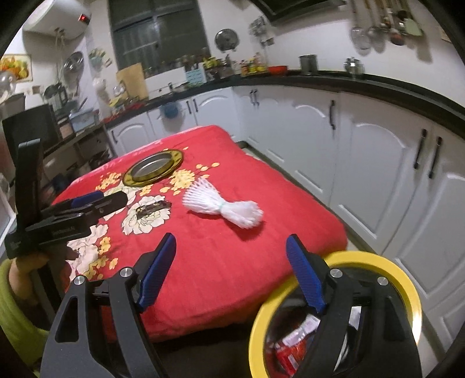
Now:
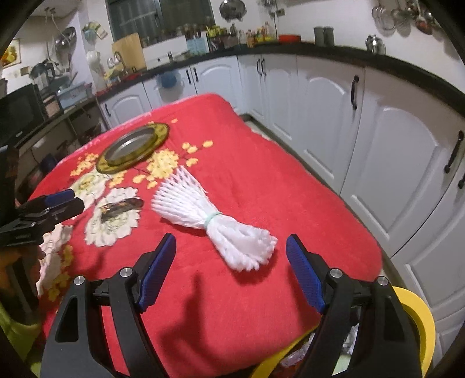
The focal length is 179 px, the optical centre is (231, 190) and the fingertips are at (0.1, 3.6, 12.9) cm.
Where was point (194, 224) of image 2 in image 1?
[212, 210]
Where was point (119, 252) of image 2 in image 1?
[155, 236]
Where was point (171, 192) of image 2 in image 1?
[195, 192]
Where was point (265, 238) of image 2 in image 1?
[254, 206]
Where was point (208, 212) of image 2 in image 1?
[221, 202]
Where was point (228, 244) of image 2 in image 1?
[234, 213]
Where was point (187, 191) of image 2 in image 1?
[206, 191]
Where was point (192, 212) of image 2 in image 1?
[210, 202]
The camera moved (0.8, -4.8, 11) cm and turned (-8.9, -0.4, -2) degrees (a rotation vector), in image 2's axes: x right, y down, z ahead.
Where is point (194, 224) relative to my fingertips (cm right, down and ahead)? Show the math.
In image 1: (212, 210)
Lens distortion: small
Without the rotation = (212, 210) rotated by (8.9, 0.4, 2) degrees = (213, 181)
Shift in y = 181 - 224 = -43 px
Pixels from centre = 181 - 190 = -9 px
Depth = (focal length * move down - pixels from centre * move ahead) / shift = (179 * (-4.8) - (-9) * 11) / (-43) = (-859.2 - (-99)) / (-43) = -760.2 / (-43) = 17.7 cm
Right of the camera = (x - centre x) * depth / focal length = (194 - 231) * 17.7 / 179 = -3.7 cm
Down from the camera = (y - centre y) * depth / focal length = (224 - 190) * 17.7 / 179 = 3.4 cm
From the fingertips = (right, down, depth) - fingertips = (-3.7, 3.4, 17.7) - (0.1, 3.6, 12.9) = (-3.8, -0.2, 4.8) cm
If I closed now, would that point be between the fingertips? no
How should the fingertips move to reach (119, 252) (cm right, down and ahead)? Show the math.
In image 1: (155, 236)
Lens distortion: too large to triangulate
Depth ≈ 17.5 cm
Right of the camera ≈ -13.5 cm
Down from the camera ≈ 7.5 cm
From the fingertips = (right, down, depth) - fingertips = (-13.5, 7.5, 17.5) - (0.1, 3.6, 12.9) = (-13.6, 3.9, 4.6) cm
If I closed now, would that point be between the fingertips? no
